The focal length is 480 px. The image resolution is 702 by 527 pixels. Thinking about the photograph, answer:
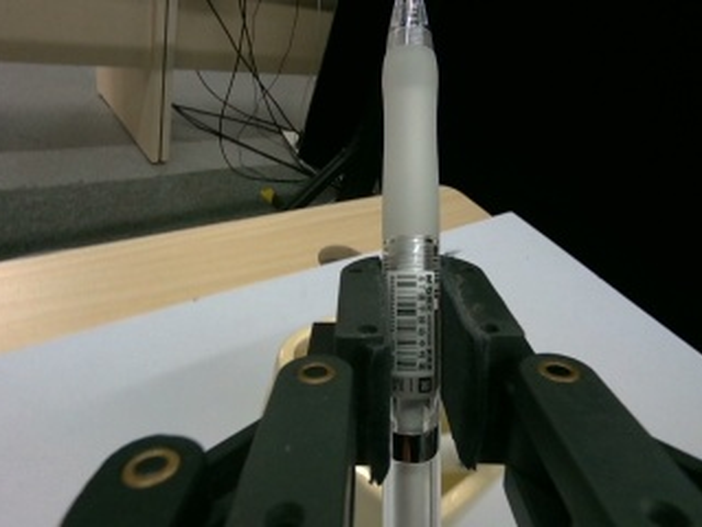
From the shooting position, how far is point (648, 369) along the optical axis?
407mm

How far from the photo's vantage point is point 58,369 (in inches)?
10.54

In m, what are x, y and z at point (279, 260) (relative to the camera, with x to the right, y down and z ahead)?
(-0.062, -0.003, 0.422)

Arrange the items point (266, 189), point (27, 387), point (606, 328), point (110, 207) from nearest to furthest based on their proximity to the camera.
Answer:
point (27, 387) → point (606, 328) → point (110, 207) → point (266, 189)

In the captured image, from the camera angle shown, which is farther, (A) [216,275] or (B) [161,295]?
(A) [216,275]

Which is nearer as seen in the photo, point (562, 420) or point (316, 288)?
point (562, 420)

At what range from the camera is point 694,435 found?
14.16 inches

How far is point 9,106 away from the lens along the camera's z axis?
67.01 inches

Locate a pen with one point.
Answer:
(409, 220)

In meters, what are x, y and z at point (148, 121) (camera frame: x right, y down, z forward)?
(-0.674, -0.471, 1.604)

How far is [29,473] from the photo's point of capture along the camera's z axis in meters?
0.225

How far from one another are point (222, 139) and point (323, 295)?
5.565ft

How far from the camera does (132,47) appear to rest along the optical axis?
1375mm

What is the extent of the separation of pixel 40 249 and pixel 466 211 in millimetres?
1141

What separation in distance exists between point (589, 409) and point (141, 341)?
0.285 meters

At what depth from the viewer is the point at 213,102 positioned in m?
2.114

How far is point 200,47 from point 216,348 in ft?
4.692

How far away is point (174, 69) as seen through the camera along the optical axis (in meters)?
1.488
